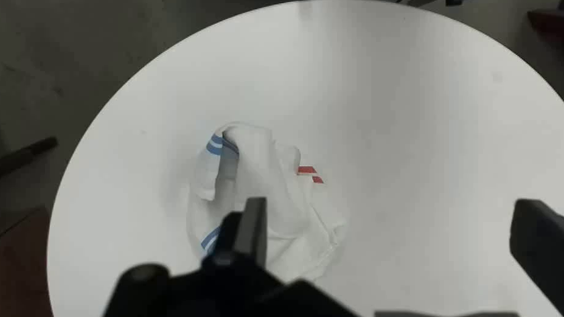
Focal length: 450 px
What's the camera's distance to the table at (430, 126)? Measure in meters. 0.653 meters
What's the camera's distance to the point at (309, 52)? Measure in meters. 0.635 meters
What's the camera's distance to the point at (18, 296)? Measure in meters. 1.298 meters
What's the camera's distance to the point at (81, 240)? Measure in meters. 0.729 meters
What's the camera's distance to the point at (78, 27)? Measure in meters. 1.438 meters
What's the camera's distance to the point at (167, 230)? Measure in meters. 0.717 meters
